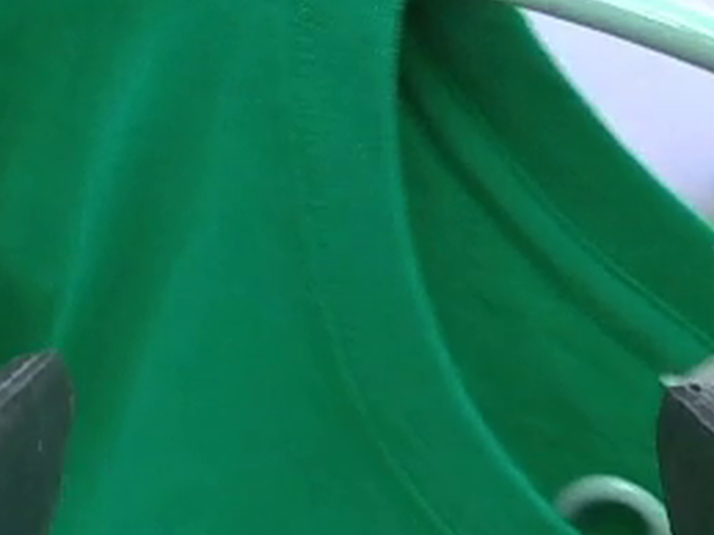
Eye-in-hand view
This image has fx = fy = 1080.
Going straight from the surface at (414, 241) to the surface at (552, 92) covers three centimetres.
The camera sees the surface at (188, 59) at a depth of eighteen centimetres.
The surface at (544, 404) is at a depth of nineteen centimetres.
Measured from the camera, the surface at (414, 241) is eighteen centimetres away.
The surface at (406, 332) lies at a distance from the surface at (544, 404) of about three centimetres.
